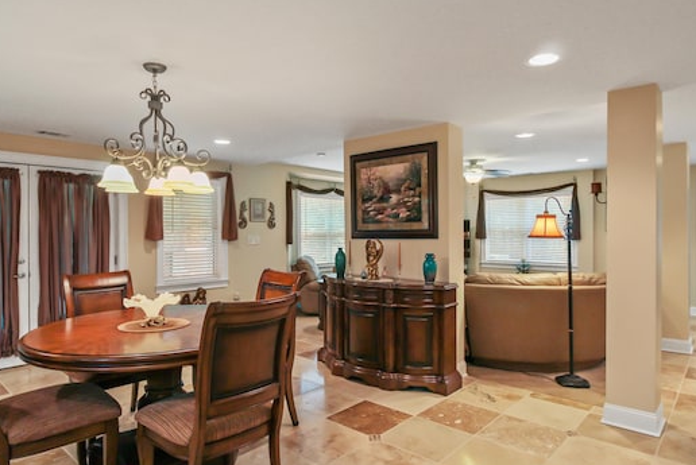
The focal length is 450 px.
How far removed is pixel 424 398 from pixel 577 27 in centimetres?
275

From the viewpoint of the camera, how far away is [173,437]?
6.19ft

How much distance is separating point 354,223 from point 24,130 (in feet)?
10.7

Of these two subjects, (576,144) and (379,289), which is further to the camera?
(576,144)

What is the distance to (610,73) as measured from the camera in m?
2.82

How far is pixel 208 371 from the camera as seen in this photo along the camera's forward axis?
1796mm

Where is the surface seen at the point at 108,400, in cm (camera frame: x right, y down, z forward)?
(-120, 85, 219)

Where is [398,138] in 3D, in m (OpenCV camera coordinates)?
(0.48, -0.90, 4.34)

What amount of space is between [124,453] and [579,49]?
328 cm

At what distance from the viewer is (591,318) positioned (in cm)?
429

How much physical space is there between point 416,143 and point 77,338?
3135 millimetres

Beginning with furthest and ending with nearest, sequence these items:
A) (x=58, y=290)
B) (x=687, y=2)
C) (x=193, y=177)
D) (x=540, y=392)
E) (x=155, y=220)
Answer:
(x=155, y=220), (x=58, y=290), (x=540, y=392), (x=193, y=177), (x=687, y=2)

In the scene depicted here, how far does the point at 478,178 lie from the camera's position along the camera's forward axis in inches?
258

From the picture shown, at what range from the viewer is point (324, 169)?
765 cm

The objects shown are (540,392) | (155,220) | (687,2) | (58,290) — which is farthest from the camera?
(155,220)

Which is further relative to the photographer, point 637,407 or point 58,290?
point 58,290

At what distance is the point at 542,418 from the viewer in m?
3.19

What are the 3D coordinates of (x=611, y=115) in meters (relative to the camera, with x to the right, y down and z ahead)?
(1.81, -0.80, 3.16)

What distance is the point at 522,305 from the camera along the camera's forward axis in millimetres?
4242

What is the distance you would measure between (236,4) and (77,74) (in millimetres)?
1415

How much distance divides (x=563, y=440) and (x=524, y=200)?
6.04 metres

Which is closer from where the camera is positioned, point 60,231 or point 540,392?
point 540,392

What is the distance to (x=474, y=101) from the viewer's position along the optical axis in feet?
11.1
